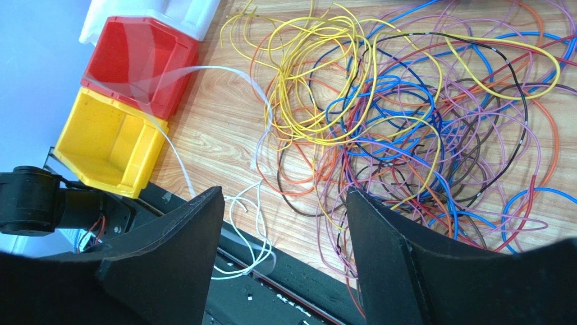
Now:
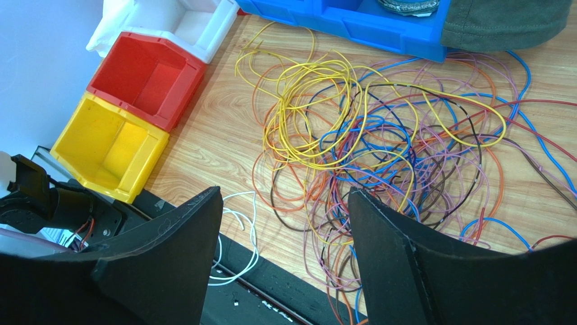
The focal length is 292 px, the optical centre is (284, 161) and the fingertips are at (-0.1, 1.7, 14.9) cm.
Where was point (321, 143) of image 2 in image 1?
[328, 114]
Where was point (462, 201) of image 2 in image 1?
[504, 169]
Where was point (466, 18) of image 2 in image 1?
out of view
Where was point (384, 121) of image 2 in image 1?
[400, 81]
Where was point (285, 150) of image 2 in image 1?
[288, 127]
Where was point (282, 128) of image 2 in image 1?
[284, 102]
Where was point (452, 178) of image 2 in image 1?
[490, 142]
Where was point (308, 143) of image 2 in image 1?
[314, 116]
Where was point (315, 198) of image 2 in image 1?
[326, 178]
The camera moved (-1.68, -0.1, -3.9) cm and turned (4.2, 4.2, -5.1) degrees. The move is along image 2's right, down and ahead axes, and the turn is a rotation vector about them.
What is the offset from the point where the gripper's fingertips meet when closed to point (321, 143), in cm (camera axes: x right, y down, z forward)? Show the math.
In image 1: (328, 114)
Lens distortion: small
With the camera's turn undone = (328, 114) rotated by (-4.2, -4.2, 5.1) degrees = (309, 139)
Disparity in x = 309 − 321 = -12 px
Pixels from centre = 309 − 284 = 25 px
Depth = (focal length × move right − pixels from centre × move ahead) / disparity = (292 × (-1.68) − 25 × (-3.9)) / (-12) = (-490.56 − (-97.5)) / (-12) = -393.06 / (-12) = 32.8 cm
Right of the camera = (x − centre x) × depth / focal length = (321 − 284) × 32.8 / 292 = 4.2 cm
Down from the camera = (y − centre y) × depth / focal length = (143 − 161) × 32.8 / 292 = -2.0 cm
Offset = (right, down, depth) − fingertips = (4.2, -2.0, 32.8) − (-0.1, 1.7, 14.9) = (4.3, -3.7, 17.9) cm
Between the fingers? no
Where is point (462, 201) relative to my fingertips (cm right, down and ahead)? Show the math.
In image 1: (504, 169)
Lens distortion: small
With the camera's turn undone = (504, 169) rotated by (-4.2, -4.2, 5.1) degrees = (471, 207)
Disparity in x = 471 − 462 = 9 px, too small to triangulate
Estimated depth ≈ 25.7 cm
Right of the camera ≈ 15.9 cm
Down from the camera ≈ 3.6 cm
Offset = (right, down, depth) − fingertips = (15.9, 3.6, 25.7) − (-0.1, 1.7, 14.9) = (16.0, 1.9, 10.8) cm
Between the fingers? no
